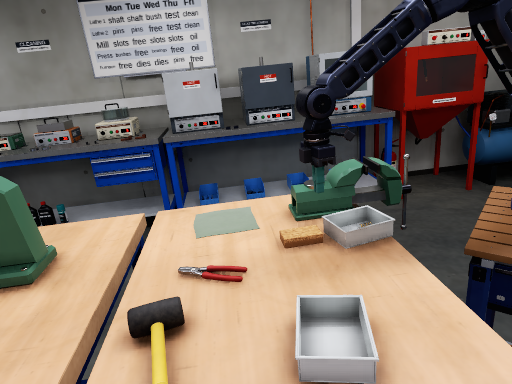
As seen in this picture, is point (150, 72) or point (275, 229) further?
point (150, 72)

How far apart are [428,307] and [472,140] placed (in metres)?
3.30

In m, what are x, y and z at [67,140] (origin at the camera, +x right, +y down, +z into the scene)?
(-1.679, -0.459, 3.148)

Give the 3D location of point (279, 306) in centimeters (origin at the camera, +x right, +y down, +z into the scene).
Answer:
(4.9, 23.7, 73.1)

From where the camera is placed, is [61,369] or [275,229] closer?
[61,369]

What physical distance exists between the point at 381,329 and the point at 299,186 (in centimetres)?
56.9

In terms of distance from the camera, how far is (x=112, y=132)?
312.1cm

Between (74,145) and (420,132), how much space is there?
323.8cm

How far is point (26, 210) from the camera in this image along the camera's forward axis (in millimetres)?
937

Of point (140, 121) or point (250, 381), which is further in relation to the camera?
point (140, 121)

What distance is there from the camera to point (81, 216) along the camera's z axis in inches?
134.43

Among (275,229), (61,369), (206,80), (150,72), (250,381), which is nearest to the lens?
(250,381)

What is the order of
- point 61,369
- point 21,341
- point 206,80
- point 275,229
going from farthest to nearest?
point 206,80 → point 275,229 → point 21,341 → point 61,369

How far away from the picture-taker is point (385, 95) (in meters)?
3.50

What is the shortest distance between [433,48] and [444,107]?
546mm

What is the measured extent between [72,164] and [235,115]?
1.77 m

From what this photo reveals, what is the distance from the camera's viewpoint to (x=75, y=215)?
345.8cm

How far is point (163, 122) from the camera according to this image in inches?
143.57

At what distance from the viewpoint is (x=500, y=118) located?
3.50 metres

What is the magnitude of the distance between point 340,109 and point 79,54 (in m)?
2.52

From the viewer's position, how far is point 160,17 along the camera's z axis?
131.10 inches

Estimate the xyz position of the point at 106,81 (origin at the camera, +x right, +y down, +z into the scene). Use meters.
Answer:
(-1.465, -1.083, 3.465)

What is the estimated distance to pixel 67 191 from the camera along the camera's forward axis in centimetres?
376.3
